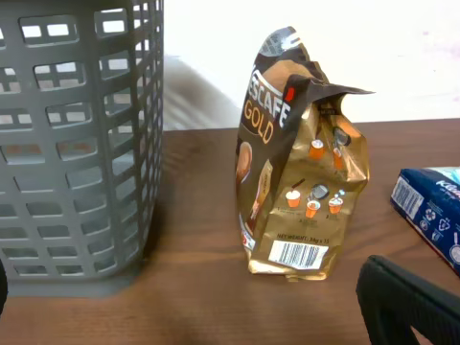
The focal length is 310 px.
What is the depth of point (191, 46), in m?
0.56
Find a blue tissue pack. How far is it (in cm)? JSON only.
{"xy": [454, 225], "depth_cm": 29.2}
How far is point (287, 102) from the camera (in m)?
0.26
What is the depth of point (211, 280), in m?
0.31
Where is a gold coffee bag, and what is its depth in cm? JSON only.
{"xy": [296, 172], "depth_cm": 24.6}
